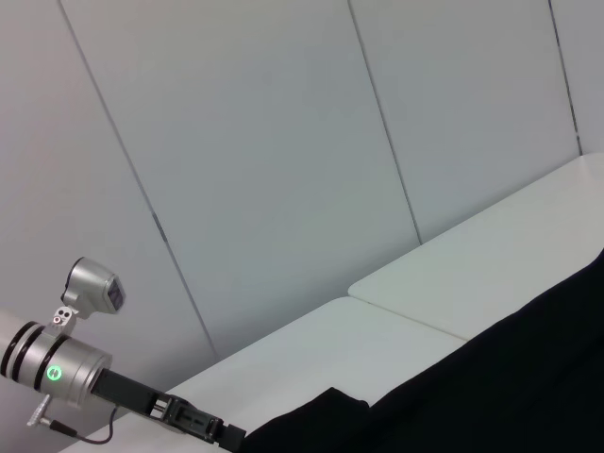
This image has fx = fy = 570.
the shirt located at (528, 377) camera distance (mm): 545
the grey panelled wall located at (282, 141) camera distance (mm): 857
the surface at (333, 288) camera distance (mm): 933
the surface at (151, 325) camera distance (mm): 837
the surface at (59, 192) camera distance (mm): 758
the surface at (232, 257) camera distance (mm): 862
